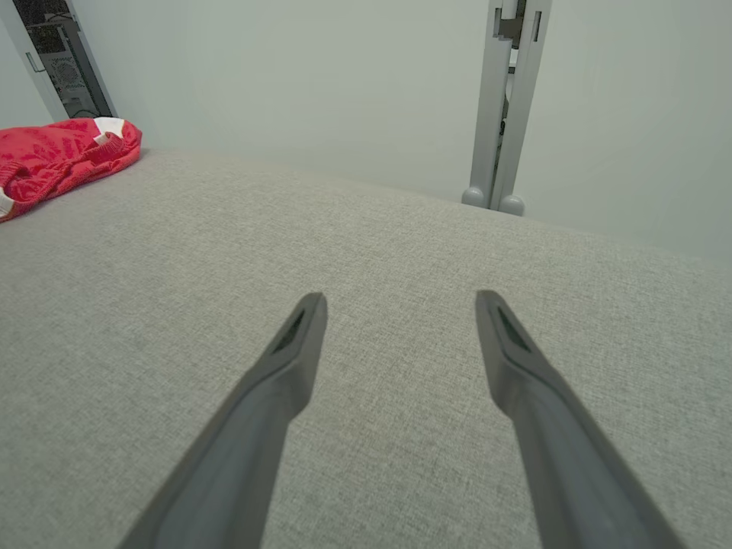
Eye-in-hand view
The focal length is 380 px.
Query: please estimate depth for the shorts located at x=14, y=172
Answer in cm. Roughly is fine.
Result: 39 centimetres.
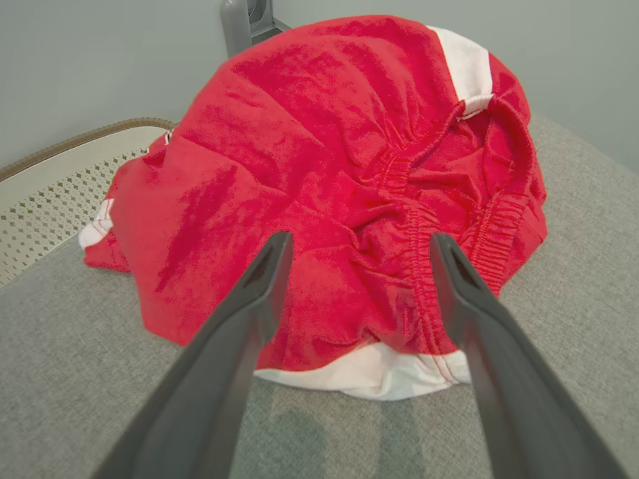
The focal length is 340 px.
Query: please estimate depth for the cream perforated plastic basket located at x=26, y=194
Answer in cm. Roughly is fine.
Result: 48 centimetres.
